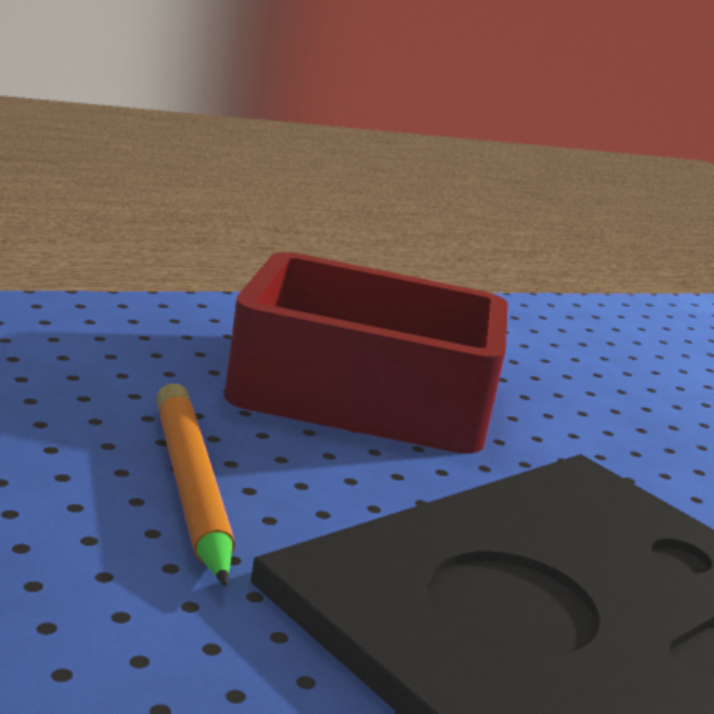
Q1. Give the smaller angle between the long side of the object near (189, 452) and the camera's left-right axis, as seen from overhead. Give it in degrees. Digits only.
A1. 74

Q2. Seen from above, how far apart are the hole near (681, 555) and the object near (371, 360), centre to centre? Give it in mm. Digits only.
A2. 165

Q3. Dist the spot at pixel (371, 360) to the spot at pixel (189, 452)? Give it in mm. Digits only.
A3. 88

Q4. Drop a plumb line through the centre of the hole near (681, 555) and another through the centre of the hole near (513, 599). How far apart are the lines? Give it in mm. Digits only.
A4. 77

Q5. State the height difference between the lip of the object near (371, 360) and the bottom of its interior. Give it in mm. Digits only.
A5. 36

